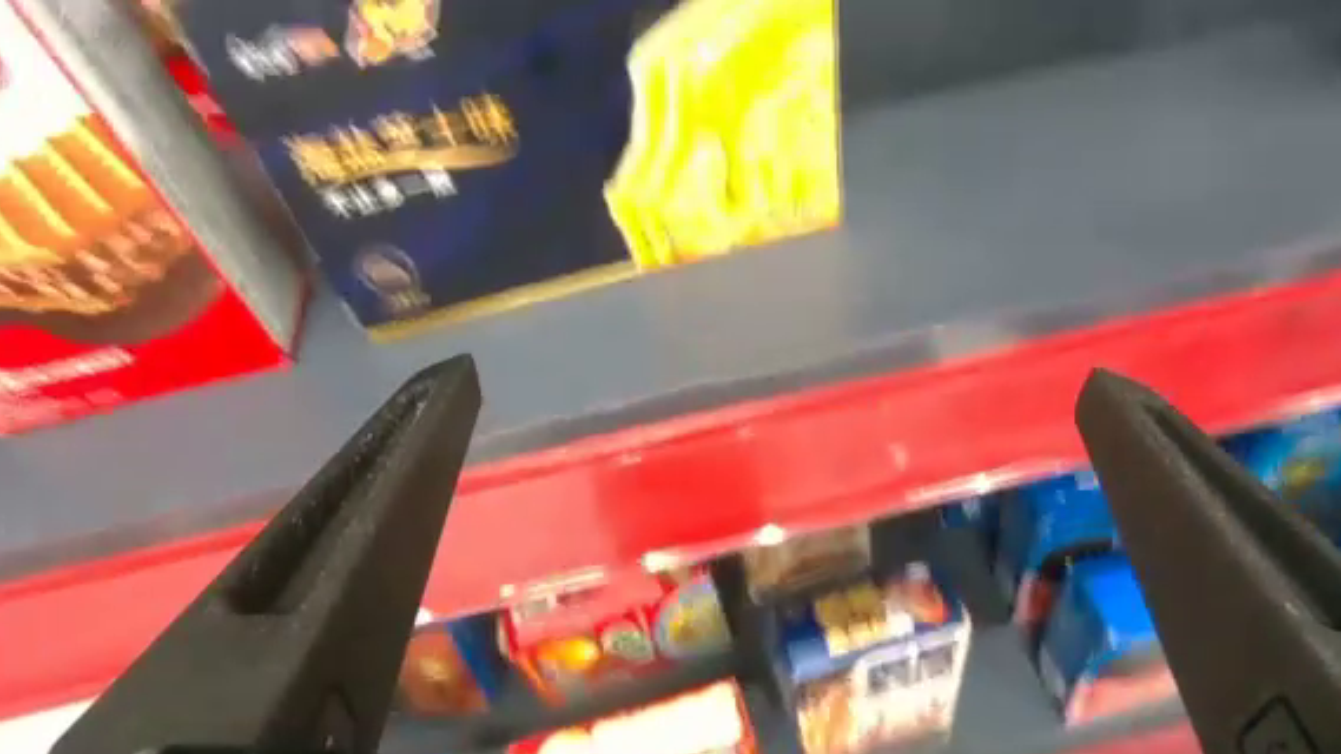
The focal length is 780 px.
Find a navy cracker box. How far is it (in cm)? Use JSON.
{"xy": [524, 149], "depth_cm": 21.5}
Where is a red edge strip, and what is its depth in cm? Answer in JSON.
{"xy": [875, 446], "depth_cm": 21.9}
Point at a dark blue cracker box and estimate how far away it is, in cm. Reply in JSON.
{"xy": [1101, 663], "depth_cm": 46.3}
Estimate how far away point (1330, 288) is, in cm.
21.8
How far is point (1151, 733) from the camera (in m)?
0.502
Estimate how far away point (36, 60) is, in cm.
17.4
